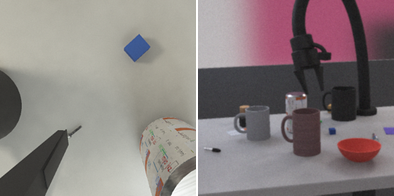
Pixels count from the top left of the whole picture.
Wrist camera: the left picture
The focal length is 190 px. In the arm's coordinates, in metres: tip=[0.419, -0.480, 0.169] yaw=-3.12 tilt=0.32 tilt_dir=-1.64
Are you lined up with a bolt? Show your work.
Bolt: pixel (74, 131)
Where the gripper would land: (130, 108)
Gap right in the picture: about -0.064 m
Gap up in the picture: about -0.028 m
Picture right, in the arm's axes = (cos(yaw), sin(yaw)) = (cos(-3.12), sin(-3.12)) = (-1.000, -0.022)
Picture up, in the arm's axes = (-sin(yaw), cos(yaw)) = (0.022, -1.000)
Move = gap right * picture right + gap up * picture up = -0.064 * (-1.000, -0.022) + (-0.028) * (0.022, -1.000) = (0.063, 0.029) m
New position = tip + move = (0.419, -0.480) + (0.063, 0.029) = (0.482, -0.451) m
Distance to move = sqrt(0.063^2 + 0.029^2) = 0.069 m
Lined up (within 0.02 m)? 0.069 >= 0.02, so no
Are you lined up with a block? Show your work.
Block: pixel (136, 48)
Where the gripper would land: (130, 108)
Gap right in the picture: about 0.005 m
Gap up in the picture: about 0.065 m
Picture right, in the arm's axes = (cos(yaw), sin(yaw)) = (cos(-3.12), sin(-3.12)) = (-1.000, -0.022)
Picture up, in the arm's axes = (-sin(yaw), cos(yaw)) = (0.022, -1.000)
Move = gap right * picture right + gap up * picture up = 0.005 * (-1.000, -0.022) + 0.065 * (0.022, -1.000) = (-0.004, -0.065) m
New position = tip + move = (0.419, -0.480) + (-0.004, -0.065) = (0.415, -0.545) m
Distance to move = sqrt((-0.004)^2 + (-0.065)^2) = 0.065 m
Lined up (within 0.02 m)? 0.065 >= 0.02, so no
